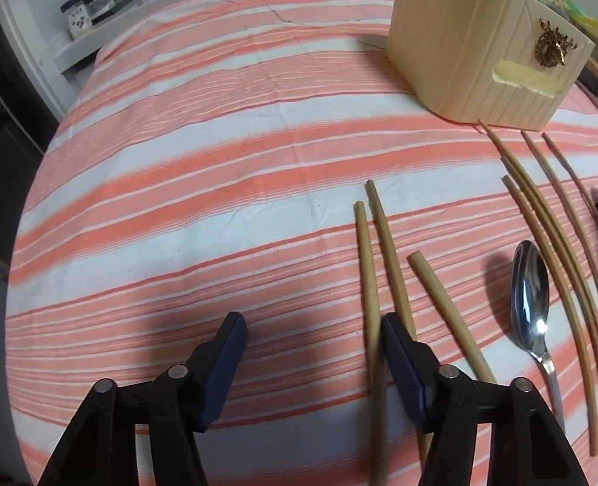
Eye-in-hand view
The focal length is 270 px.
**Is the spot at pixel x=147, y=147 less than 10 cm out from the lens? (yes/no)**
No.

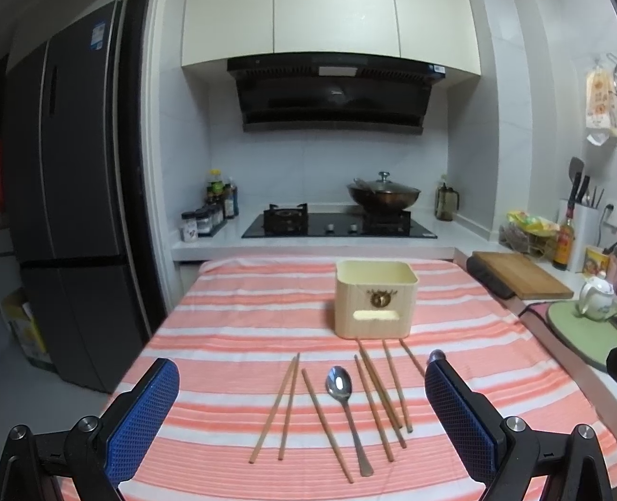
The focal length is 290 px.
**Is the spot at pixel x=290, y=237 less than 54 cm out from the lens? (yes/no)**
No.

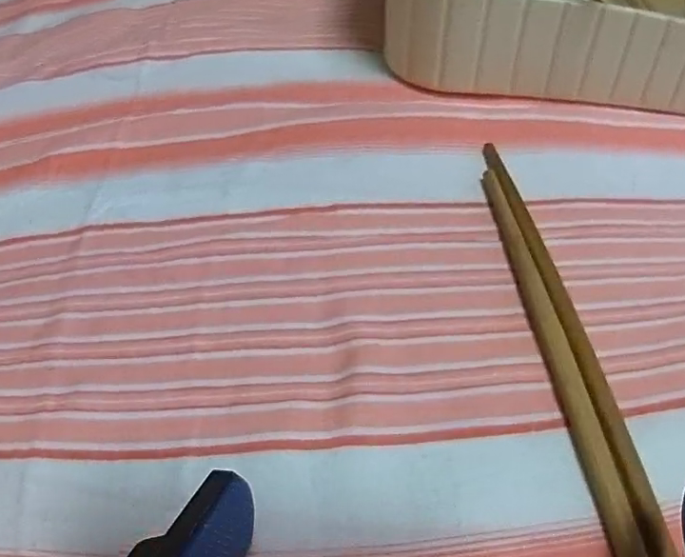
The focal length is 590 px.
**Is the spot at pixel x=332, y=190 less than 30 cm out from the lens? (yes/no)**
Yes.

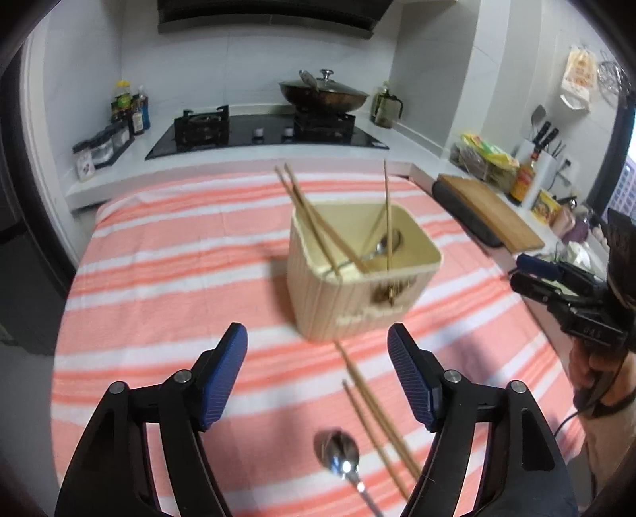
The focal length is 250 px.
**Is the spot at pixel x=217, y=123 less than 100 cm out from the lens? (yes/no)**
Yes.

